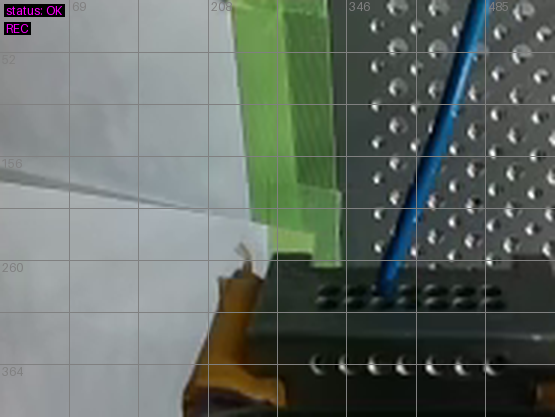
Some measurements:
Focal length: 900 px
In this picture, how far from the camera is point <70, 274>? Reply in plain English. Estimated at 572 millimeters.
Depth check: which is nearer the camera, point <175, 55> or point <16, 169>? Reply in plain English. The closer one is point <175, 55>.
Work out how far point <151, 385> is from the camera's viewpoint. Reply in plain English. 592 millimeters from the camera.
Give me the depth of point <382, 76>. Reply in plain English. Estimated at 439 millimeters.
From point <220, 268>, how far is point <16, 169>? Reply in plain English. 135 millimeters or so.
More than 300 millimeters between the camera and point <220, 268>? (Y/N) Y
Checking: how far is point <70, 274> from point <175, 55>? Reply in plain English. Around 169 millimeters.
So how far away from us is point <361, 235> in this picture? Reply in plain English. Looks like 481 millimeters.
